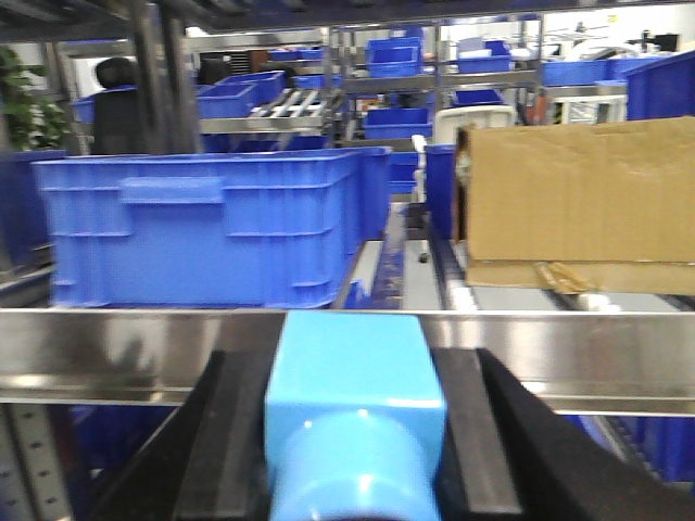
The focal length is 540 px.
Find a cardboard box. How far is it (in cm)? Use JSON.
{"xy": [575, 197], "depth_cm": 62.2}
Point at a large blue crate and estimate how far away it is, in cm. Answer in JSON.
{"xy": [205, 232], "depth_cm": 56.2}
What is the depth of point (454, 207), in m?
0.715
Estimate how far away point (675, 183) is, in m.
0.597
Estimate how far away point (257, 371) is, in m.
0.102
